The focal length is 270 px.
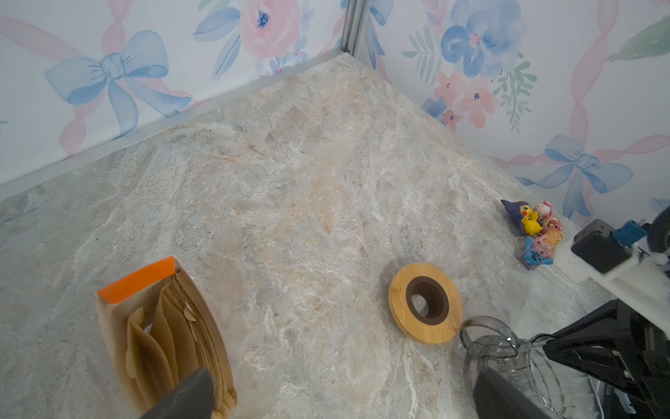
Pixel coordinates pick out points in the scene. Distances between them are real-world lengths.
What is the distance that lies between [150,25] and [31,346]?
38.4 centimetres

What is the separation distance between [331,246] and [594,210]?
561 mm

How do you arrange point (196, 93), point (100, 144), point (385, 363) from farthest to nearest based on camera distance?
point (196, 93) > point (100, 144) > point (385, 363)

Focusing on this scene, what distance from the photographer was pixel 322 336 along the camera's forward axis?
32.5 cm

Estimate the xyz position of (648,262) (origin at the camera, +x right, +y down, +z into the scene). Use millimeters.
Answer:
(273, 43, 222)

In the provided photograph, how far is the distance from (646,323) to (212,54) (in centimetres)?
64.2

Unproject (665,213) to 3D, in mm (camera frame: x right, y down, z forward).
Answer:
(247, 3, 192)

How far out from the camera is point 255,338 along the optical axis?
1.020 ft

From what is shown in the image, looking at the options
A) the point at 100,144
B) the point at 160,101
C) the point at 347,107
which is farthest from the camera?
the point at 347,107

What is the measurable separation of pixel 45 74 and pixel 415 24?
624 mm

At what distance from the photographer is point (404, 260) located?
40.4cm

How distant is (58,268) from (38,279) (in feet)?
0.06

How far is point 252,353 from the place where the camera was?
302 mm

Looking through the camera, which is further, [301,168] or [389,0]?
[389,0]

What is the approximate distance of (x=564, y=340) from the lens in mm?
265

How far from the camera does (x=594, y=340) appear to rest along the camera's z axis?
0.26 m

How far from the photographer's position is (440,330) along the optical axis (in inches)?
12.89

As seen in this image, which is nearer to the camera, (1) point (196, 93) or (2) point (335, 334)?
(2) point (335, 334)

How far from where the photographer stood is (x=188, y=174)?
413 millimetres

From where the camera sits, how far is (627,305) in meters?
0.23

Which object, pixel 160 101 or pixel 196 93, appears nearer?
pixel 160 101

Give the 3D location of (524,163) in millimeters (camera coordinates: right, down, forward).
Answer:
(419, -93, 586)
